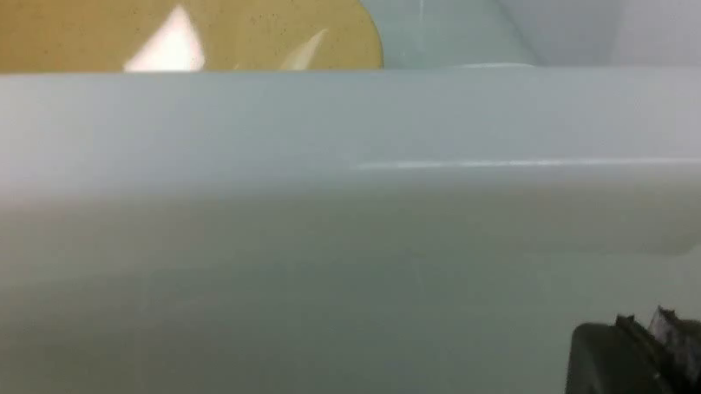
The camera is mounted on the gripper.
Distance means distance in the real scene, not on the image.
As the crow flies, the spot at pixel (339, 193) to the spot at pixel (7, 294) is 5.9 cm.
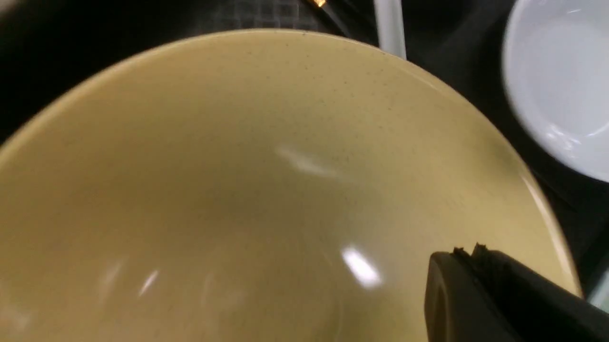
As the crow flies, the spot at pixel (68, 90) to the spot at pixel (587, 173) is 28.7 cm.
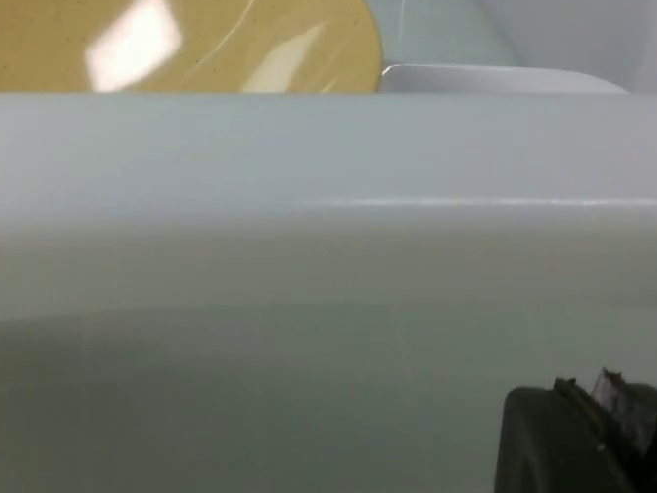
As the crow flies, the spot at pixel (567, 444) to the spot at pixel (631, 45) is 30.6 cm.
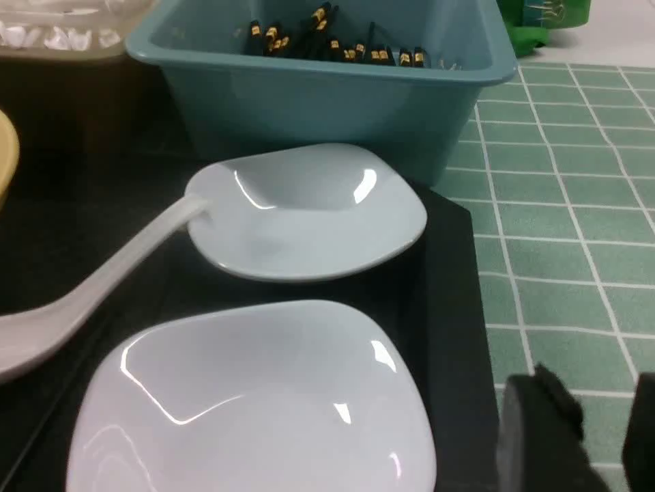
As the crow flies, the spot at pixel (263, 287) to the spot at pixel (338, 106) is 11.8 cm.
